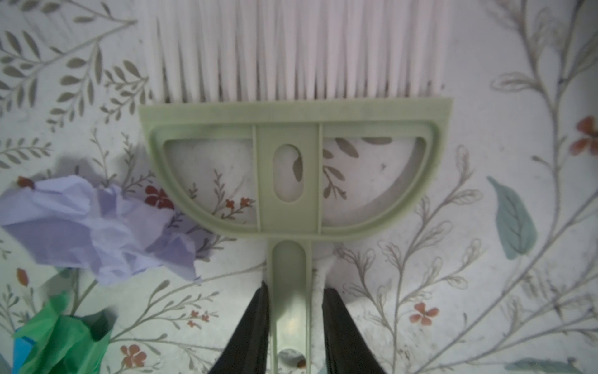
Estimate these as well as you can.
Of pixel column 160, row 34 and pixel column 117, row 313, the one farther from the camera is pixel column 117, row 313.
The depth of pixel column 380, row 223 is 84 mm.
Pixel column 129, row 91 and pixel column 325, row 287 are 112 mm apart.
The distance between the camera and pixel column 423, row 293 comes out to 92 mm.
